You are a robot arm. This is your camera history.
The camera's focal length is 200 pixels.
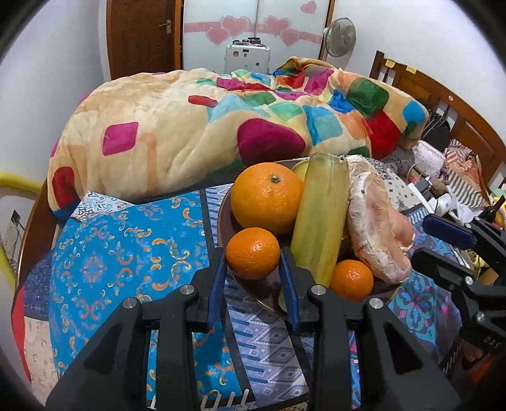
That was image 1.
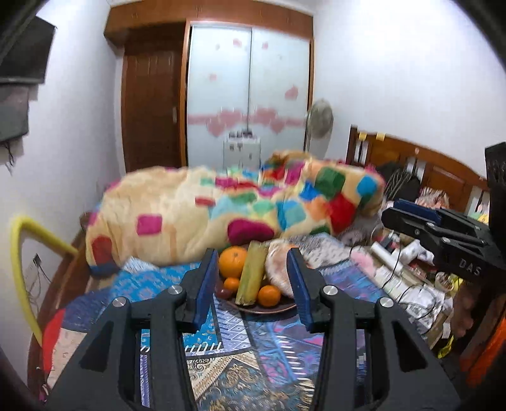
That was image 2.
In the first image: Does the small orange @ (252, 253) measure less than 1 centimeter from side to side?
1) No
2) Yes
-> 1) No
